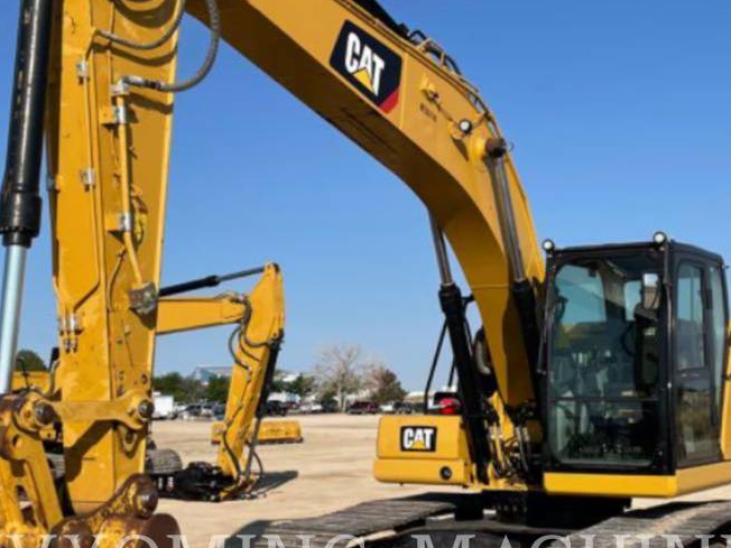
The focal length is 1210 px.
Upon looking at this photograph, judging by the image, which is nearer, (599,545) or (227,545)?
(599,545)

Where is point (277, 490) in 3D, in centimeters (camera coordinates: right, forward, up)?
(-163, 2263, -402)

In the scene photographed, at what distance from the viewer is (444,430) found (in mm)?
10227

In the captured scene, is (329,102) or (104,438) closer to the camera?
(104,438)

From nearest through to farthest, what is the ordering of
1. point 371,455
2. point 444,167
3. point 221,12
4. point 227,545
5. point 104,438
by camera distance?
point 104,438, point 221,12, point 444,167, point 227,545, point 371,455

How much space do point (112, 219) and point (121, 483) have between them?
1.23 meters

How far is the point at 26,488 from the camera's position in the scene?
5.07 metres

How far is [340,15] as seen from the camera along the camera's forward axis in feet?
25.4

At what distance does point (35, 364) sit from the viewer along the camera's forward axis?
32158 millimetres

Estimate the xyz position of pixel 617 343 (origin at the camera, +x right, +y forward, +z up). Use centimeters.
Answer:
(195, 934, -54)

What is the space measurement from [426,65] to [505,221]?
1500 millimetres

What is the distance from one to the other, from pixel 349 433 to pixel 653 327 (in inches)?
1578

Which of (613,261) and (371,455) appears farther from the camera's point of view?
(371,455)

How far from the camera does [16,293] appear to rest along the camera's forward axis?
5160mm

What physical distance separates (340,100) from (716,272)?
394cm

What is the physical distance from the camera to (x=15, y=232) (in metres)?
5.20

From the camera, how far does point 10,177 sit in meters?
5.33

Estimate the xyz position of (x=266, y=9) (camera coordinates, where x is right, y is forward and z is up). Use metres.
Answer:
(-0.58, 7.04, 1.55)

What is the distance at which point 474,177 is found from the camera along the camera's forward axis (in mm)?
9259

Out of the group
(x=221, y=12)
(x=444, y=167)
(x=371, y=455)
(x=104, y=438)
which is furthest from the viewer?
(x=371, y=455)

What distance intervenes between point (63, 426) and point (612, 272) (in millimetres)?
5309

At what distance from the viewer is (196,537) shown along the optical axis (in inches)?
591

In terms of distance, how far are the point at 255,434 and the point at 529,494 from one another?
11.3 meters
